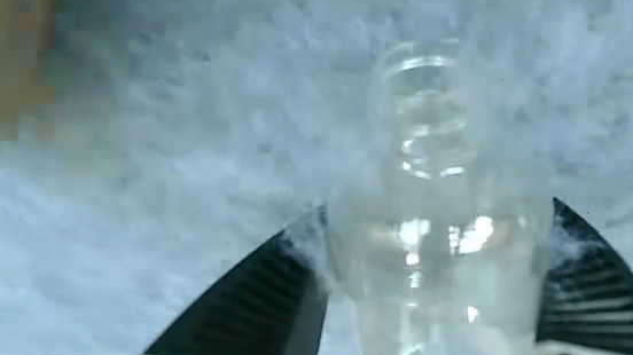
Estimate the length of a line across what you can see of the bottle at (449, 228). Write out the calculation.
Actual span ~ 4.8 cm
Endpoints: (328, 228), (551, 228)
Apparent span = 551 - 328 = 223 px
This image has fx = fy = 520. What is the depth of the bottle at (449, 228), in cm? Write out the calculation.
Distance from the camera = focal length * actual span / apparent span = 520 * 4.8 / 223 = 11.2 cm
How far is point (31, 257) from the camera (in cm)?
16.1
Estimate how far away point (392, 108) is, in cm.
9.9
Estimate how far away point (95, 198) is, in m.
0.136
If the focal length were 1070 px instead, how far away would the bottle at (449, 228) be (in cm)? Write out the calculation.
Distance from the camera = focal length * actual span / apparent span = 1070 * 4.8 / 223 = 23.0 cm
